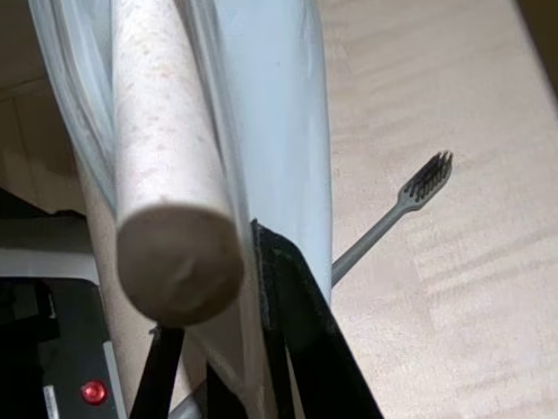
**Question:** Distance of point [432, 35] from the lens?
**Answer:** 34.5 centimeters

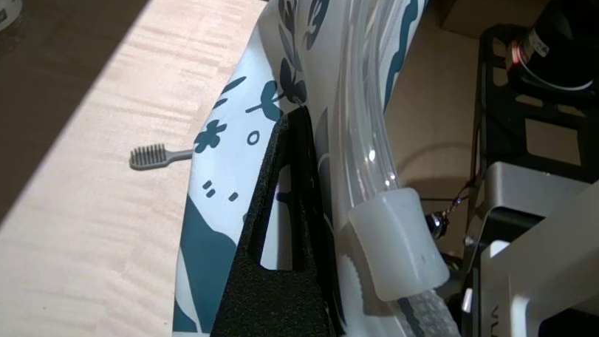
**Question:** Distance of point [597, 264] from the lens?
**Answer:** 31.5 centimeters

